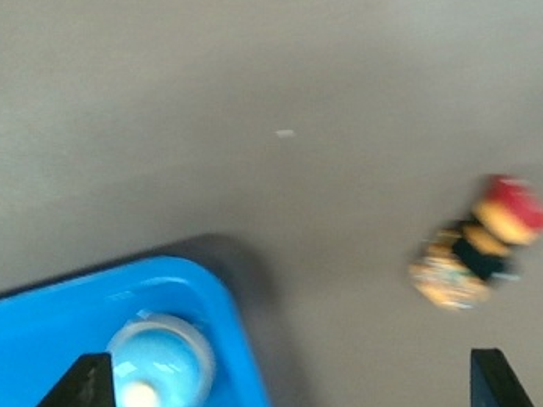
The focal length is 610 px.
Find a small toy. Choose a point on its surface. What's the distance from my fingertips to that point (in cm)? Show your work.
Where the fingertips would meet: at (292, 362), depth: about 16.4 cm
Small toy: at (470, 255), depth: about 32.8 cm
Forward = object depth - fingertip depth = 32.8 - 16.4 = 16.4 cm
Right of the fingertips: about 8.6 cm
Down from the fingertips: about 0.2 cm
Straight-line distance = sqrt(forward^2 + right^2 + down^2) = sqrt(16.4^2 + 8.6^2 + 0.2^2) = 18.5 cm
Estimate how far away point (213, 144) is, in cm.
35.8
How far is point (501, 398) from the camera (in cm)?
12.3
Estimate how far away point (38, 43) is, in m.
0.357
